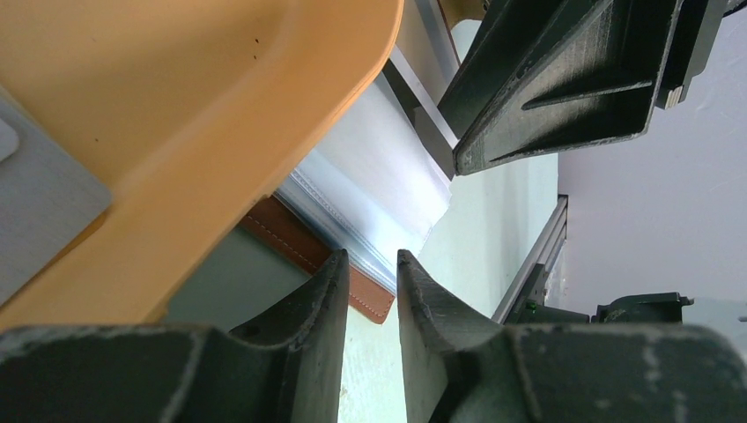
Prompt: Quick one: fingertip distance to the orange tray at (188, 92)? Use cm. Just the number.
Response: 8.6

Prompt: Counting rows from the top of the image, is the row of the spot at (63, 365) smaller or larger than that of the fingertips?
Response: larger

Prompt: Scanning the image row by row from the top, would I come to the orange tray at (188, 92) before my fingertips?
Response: yes

